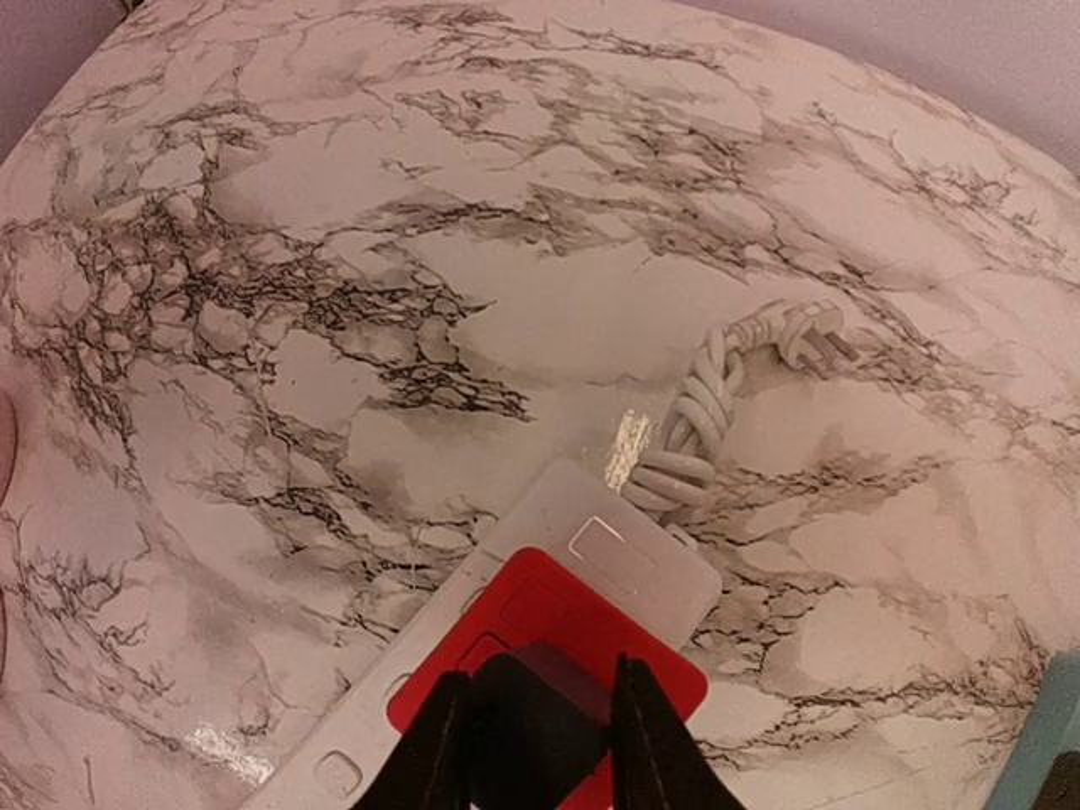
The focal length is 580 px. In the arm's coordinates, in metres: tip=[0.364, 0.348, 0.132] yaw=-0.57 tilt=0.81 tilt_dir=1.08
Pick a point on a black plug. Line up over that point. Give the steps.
Black plug: at (540, 718)
Spot straight below the gripper: (532, 695)
Gap right in the image ≈ 0.001 m
Gap up in the image ≈ -0.004 m
Image right, in the arm's axes = (cos(yaw), sin(yaw)) = (cos(-0.57), sin(-0.57)) = (0.842, -0.540)
Image up, in the arm's axes = (-sin(yaw), cos(yaw)) = (0.540, 0.842)
Move = gap right × image right + gap up × image up = 0.001 × (0.842, -0.540) + (-0.004) × (0.540, 0.842) = (-0.001, -0.004) m
Goal = tip + move = (0.364, 0.348) + (-0.001, -0.004) = (0.363, 0.344) m
Distance to move = √((-0.001)² + (-0.004)²) = 0.004 m
Lined up to begin with (within 0.02 m)? 0.004 < 0.02, so yes
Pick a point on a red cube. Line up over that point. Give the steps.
Red cube: at (557, 616)
Spot straight below the gripper: (532, 695)
Gap right in the image ≈ 0.004 m
Gap up in the image ≈ 0.013 m
Image right, in the arm's axes = (cos(yaw), sin(yaw)) = (cos(-0.57), sin(-0.57)) = (0.842, -0.540)
Image up, in the arm's axes = (-sin(yaw), cos(yaw)) = (0.540, 0.842)
Move = gap right × image right + gap up × image up = 0.004 × (0.842, -0.540) + 0.013 × (0.540, 0.842) = (0.010, 0.009) m
Goal = tip + move = (0.364, 0.348) + (0.010, 0.009) = (0.374, 0.357) m
Distance to move = √(0.010² + 0.009²) = 0.013 m
Lined up to begin with (within 0.02 m)? 0.013 < 0.02, so yes
